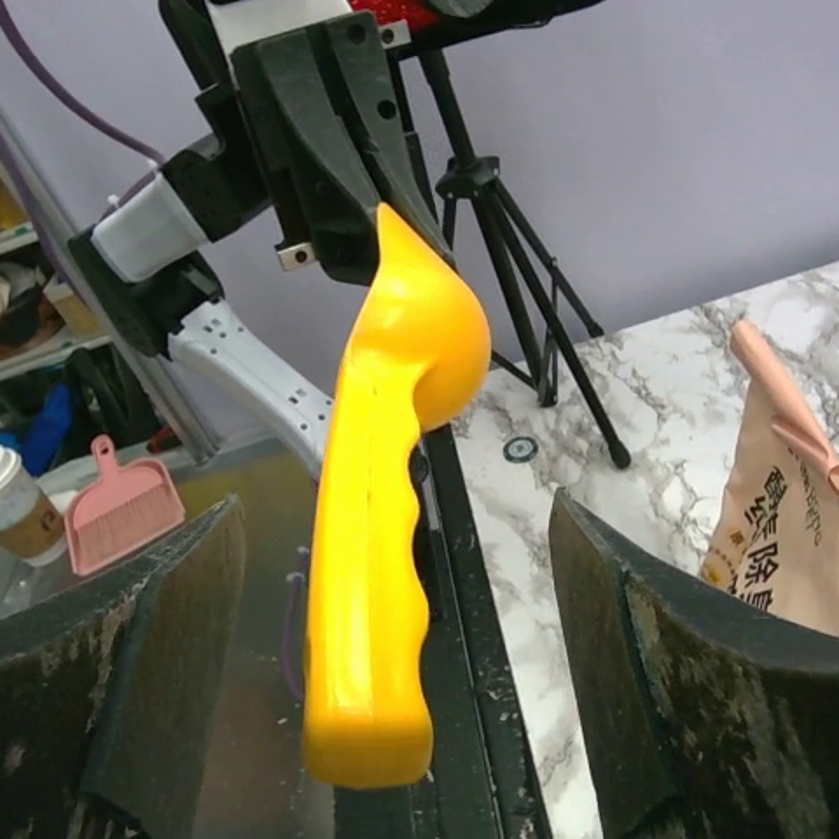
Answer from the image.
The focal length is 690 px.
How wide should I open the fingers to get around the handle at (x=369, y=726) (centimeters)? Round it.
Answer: 2 cm
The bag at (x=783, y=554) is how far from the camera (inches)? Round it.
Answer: 14 in
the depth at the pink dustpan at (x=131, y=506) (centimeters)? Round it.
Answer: 86 cm
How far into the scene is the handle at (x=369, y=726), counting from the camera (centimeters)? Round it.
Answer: 11 cm
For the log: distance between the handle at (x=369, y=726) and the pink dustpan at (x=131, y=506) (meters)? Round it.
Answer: 0.84 m
